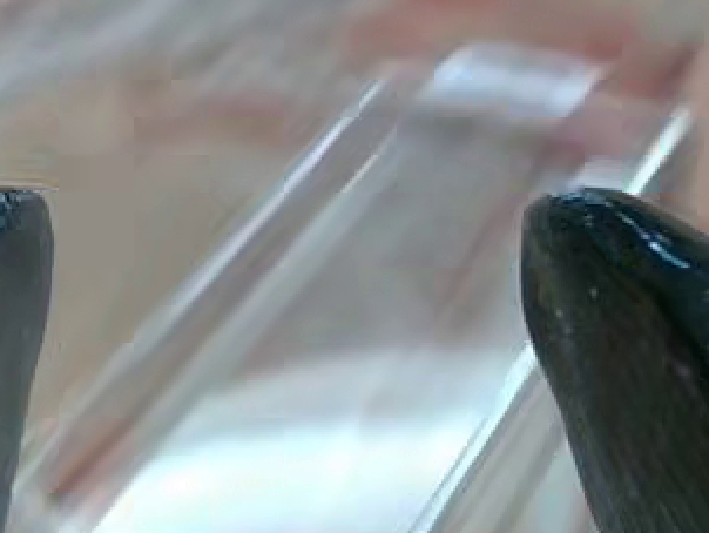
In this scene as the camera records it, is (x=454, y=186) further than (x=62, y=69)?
No

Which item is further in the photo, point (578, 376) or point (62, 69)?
point (62, 69)

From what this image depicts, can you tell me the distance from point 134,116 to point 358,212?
12.7 cm

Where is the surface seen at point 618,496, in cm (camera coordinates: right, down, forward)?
(2.2, 2.0, 9.0)

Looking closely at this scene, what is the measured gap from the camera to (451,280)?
0.266m

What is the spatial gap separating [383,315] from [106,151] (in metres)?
0.153

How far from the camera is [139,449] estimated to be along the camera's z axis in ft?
0.829

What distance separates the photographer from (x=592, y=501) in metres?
0.097

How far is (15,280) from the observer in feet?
0.290

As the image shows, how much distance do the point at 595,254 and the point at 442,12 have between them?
0.294 metres

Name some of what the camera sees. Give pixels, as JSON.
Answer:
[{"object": "clear plastic package", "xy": [397, 299]}]

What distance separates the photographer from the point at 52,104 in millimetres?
405

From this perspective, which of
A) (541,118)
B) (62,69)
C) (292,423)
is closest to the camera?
(292,423)

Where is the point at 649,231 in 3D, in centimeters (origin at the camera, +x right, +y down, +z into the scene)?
(2.5, -0.3, 8.7)

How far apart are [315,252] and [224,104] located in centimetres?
10.3

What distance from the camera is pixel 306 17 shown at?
39.6 cm

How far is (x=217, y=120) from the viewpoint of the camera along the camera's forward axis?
0.356 metres

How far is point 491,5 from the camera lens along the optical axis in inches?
14.29
